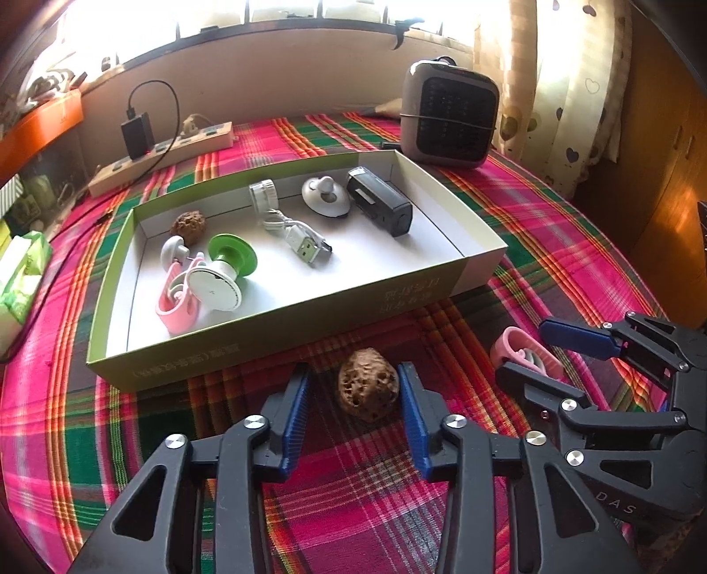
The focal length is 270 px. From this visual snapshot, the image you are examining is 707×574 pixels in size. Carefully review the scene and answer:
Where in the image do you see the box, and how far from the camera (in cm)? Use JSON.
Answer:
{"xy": [274, 336], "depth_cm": 11.9}

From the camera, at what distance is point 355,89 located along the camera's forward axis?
441 mm

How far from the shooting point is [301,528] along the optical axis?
0.271 feet

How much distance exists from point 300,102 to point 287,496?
59.3cm

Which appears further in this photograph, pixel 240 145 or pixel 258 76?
pixel 258 76

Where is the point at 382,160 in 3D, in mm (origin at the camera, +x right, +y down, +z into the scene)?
(27, -130, 227)

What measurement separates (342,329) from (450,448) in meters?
0.083

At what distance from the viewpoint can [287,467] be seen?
2.61 inches

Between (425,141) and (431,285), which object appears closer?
(431,285)

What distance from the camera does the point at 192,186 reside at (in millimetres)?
174

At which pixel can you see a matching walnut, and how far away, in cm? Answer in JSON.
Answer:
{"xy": [189, 226], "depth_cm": 16.2}

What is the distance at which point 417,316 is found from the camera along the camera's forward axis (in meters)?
0.154

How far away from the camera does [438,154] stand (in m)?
0.275

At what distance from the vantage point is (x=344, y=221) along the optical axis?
203mm

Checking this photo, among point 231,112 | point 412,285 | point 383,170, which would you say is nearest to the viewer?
point 412,285

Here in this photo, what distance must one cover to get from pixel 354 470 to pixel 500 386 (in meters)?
0.087

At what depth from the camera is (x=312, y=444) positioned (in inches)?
4.25

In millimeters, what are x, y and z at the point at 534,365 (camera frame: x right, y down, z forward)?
(95, 34, 117)

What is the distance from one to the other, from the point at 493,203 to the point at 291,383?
26.7 cm
